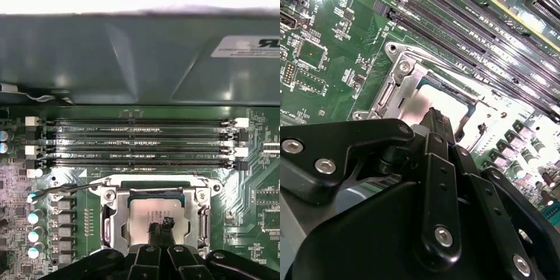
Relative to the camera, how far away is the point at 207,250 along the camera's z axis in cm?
17.4

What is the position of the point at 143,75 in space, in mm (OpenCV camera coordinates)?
(2, -29, 104)

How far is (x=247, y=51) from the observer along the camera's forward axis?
0.07 meters

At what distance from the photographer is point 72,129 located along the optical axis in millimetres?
179

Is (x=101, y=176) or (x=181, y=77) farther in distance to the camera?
(x=101, y=176)

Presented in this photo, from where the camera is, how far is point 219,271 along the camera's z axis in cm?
10.1

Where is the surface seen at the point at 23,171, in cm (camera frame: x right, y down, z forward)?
(-9.1, 2.4, 18.2)

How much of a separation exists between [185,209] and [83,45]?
0.454 feet

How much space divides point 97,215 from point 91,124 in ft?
0.23

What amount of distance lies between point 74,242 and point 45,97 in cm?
11.3

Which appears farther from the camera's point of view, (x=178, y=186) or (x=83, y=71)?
(x=178, y=186)

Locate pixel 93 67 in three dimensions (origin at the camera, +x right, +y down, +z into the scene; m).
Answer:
(-0.019, -0.030, 0.095)

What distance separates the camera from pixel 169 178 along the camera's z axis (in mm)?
178

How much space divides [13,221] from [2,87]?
109 millimetres

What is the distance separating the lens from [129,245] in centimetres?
17.0

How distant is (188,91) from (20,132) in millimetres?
132

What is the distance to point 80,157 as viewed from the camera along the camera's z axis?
180mm

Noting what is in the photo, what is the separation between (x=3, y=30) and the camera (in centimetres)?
6.6

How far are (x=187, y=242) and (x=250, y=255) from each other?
0.180ft

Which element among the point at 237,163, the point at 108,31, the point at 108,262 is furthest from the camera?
the point at 237,163

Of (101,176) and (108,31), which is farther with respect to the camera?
(101,176)

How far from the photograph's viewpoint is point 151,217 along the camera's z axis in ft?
0.56

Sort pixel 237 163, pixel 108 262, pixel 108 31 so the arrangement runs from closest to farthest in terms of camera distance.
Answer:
pixel 108 31, pixel 108 262, pixel 237 163
